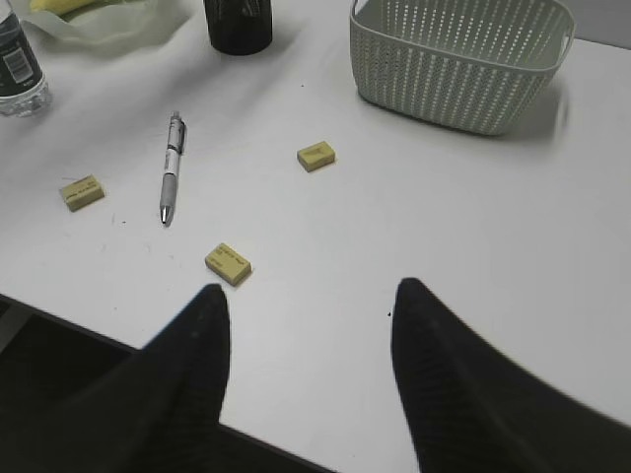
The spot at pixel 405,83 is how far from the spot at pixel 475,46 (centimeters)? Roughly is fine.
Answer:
Measured in 3D, the distance from the spot at pixel 475,46 to the spot at pixel 405,83 is 14 centimeters.
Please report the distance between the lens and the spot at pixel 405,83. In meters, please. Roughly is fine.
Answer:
From the lens, the spot at pixel 405,83 is about 0.48 meters away.
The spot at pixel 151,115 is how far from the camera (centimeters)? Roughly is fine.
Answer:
From the lens, the spot at pixel 151,115 is about 51 centimeters away.
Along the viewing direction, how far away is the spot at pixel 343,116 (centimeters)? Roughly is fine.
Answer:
The spot at pixel 343,116 has a depth from the camera of 51 centimeters.
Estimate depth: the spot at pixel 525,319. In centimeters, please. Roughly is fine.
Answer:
In this image, the depth of the spot at pixel 525,319 is roughly 37 centimeters.
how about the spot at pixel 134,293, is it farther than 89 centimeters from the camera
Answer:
no
